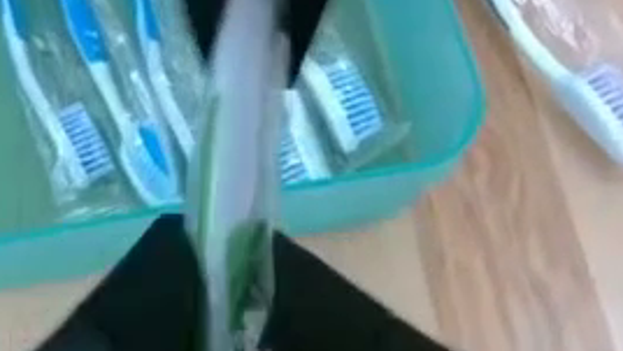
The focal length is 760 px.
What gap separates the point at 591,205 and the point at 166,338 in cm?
21.0

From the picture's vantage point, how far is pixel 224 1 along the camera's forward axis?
0.123m

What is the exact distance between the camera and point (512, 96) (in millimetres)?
268

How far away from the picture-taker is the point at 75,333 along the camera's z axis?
0.068 m

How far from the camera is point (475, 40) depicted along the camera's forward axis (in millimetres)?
275

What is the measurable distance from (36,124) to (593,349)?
189 mm

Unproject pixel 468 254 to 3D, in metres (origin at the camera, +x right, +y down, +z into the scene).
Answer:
(0.046, 0.024, 0.251)

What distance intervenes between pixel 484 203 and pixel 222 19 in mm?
151

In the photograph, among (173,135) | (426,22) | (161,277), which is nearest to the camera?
(161,277)

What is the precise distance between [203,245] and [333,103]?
171mm

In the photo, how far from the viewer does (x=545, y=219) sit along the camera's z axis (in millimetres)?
255

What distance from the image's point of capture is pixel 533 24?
0.277 m

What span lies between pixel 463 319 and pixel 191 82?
0.377 feet

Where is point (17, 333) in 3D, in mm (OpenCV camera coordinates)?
(-98, 54, 243)

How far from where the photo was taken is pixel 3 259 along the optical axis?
0.679ft

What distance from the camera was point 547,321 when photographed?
24.4 centimetres

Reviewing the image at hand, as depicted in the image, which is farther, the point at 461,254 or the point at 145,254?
the point at 461,254

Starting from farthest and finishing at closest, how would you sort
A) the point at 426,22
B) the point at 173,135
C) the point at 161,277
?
1. the point at 173,135
2. the point at 426,22
3. the point at 161,277

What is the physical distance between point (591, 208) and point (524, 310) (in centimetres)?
3.9

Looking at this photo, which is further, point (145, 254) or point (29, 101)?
point (29, 101)

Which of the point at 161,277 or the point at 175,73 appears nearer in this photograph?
the point at 161,277

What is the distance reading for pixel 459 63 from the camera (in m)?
0.210

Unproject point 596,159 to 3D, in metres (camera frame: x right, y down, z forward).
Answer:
(0.086, -0.006, 0.261)
